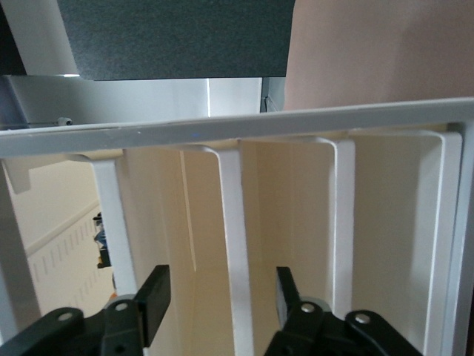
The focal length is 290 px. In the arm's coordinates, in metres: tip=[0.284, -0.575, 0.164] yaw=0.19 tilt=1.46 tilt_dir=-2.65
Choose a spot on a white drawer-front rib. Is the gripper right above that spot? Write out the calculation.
White drawer-front rib: pixel (230, 245)
Going straight down, the gripper lands at: (459, 264)
Gap right in the picture ≈ -0.012 m
Gap up in the picture ≈ 0.021 m
Picture right, in the arm's axes = (cos(yaw), sin(yaw)) = (cos(0.19), sin(0.19)) = (0.982, 0.189)
Picture up, in the arm's axes = (-sin(yaw), cos(yaw)) = (-0.189, 0.982)
Move = gap right × picture right + gap up × picture up = -0.012 × (0.982, 0.189) + 0.021 × (-0.189, 0.982) = (-0.016, 0.018) m
Target = tip + move = (0.284, -0.575) + (-0.016, 0.018) = (0.268, -0.557) m
Distance to move = √((-0.016)² + 0.018²) = 0.024 m
Lined up (within 0.02 m)? 0.024 ≥ 0.02, so no
